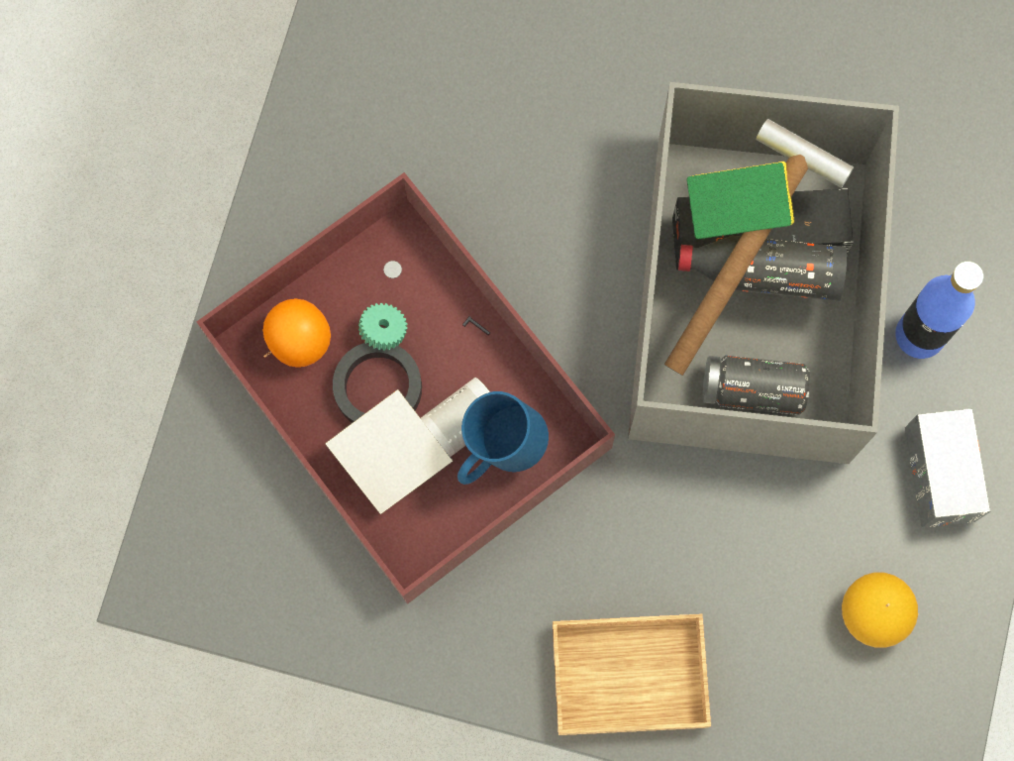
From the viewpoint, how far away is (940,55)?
7.096 ft

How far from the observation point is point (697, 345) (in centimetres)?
195.1

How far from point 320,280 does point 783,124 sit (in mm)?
581

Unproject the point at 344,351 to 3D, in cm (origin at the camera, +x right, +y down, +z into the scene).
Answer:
(-19.4, -3.5, 207.3)

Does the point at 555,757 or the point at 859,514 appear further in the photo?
the point at 555,757

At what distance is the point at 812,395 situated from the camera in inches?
80.88

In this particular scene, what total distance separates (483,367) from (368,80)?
0.396 metres

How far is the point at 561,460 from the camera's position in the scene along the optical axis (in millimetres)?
2038

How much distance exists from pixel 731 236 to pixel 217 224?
134.4 centimetres

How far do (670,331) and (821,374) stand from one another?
185mm

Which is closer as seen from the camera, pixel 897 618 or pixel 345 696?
pixel 897 618

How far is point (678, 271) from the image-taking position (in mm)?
2094

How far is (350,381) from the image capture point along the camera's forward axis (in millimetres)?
2064

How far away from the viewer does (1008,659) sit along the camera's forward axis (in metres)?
2.885

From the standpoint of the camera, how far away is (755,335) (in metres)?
2.073

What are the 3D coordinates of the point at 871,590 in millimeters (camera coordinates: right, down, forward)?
(405, 232, 1928)

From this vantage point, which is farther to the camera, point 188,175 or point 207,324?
point 188,175
